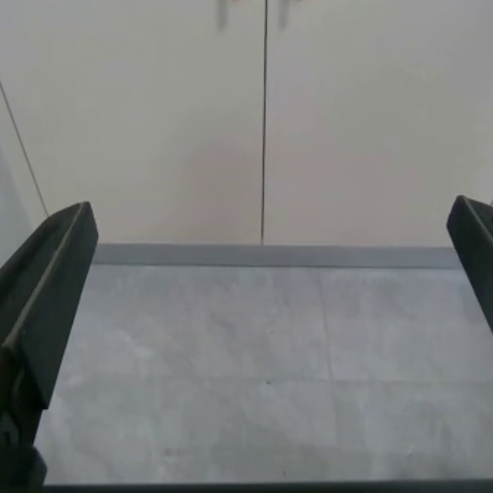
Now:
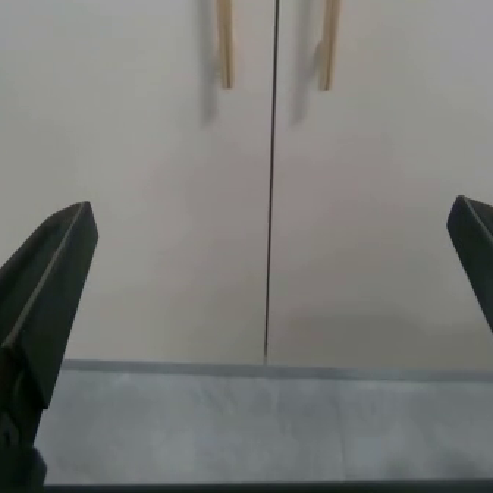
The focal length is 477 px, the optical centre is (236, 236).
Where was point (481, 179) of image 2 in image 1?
[407, 70]
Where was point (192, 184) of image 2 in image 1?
[210, 74]
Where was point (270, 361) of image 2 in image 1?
[266, 241]
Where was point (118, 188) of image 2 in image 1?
[158, 78]
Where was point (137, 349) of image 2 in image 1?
[162, 227]
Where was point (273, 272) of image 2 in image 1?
[266, 150]
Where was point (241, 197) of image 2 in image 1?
[243, 85]
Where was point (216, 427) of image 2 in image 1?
[222, 299]
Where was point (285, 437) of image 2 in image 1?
[276, 306]
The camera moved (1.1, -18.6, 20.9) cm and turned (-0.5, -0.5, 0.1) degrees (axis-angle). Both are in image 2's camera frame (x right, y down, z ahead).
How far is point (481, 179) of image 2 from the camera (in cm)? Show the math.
Same point in image 1: (407, 70)
Lens distortion: small
Without the rotation = (407, 70) rotated by (0.5, 0.5, -0.1) degrees = (412, 64)
Shift in y = 64 - 179 = -115 px
Pixels from centre = 64 - 236 = -172 px
Depth = (focal length * move down - pixels from centre * move ahead) / shift = (477 * (-18.6) - (-172) * 20.9) / (-115) = (-8872.2 - (-3594.8)) / (-115) = -5277.4 / (-115) = 45.9 cm
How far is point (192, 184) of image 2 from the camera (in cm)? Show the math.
Same point in image 1: (210, 74)
Lens distortion: small
Without the rotation = (210, 74) rotated by (0.5, 0.5, -0.1) degrees = (214, 69)
Shift in y = 69 - 184 = -115 px
Pixels from centre = 69 - 236 = -167 px
Depth = (focal length * move down - pixels from centre * move ahead) / shift = (477 * (-18.6) - (-167) * 20.9) / (-115) = (-8872.2 - (-3490.3)) / (-115) = -5381.9 / (-115) = 46.8 cm
